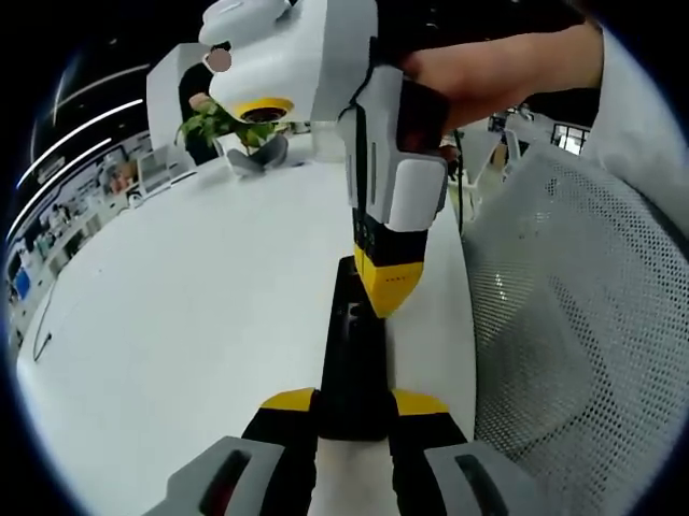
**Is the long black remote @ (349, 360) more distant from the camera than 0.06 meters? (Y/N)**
Y

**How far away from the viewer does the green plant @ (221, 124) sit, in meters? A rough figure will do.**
about 0.42 meters

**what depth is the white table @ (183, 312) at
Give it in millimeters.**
about 170 millimeters

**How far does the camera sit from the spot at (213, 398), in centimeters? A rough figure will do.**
about 11 centimeters

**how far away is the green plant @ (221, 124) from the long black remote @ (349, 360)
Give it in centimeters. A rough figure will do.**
about 64 centimeters

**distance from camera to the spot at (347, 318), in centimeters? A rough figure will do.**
about 15 centimeters

